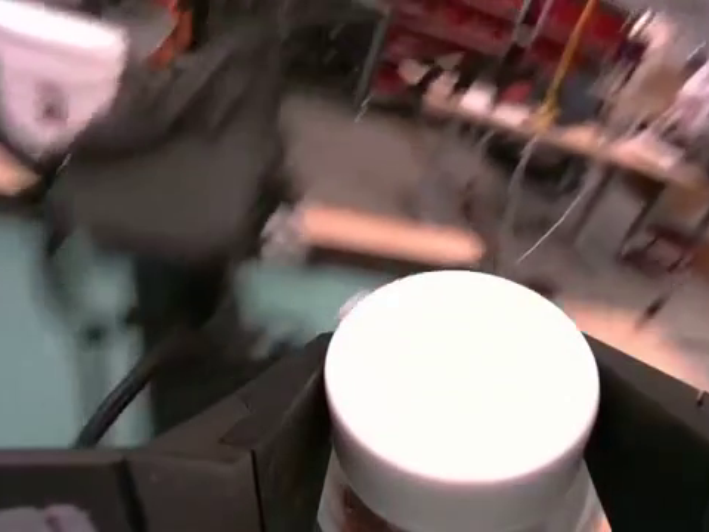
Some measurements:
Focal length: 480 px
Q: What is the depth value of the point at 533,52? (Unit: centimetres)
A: 400.3
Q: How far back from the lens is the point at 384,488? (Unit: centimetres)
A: 7.8
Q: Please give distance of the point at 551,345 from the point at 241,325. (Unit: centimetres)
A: 17.0
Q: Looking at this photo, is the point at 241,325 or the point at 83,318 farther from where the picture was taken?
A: point at 83,318
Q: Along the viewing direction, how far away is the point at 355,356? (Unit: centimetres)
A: 8.8
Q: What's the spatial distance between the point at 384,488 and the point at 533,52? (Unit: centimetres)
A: 461.7
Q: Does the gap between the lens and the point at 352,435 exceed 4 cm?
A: Yep.
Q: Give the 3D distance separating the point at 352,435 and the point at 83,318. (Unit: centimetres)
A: 43.5
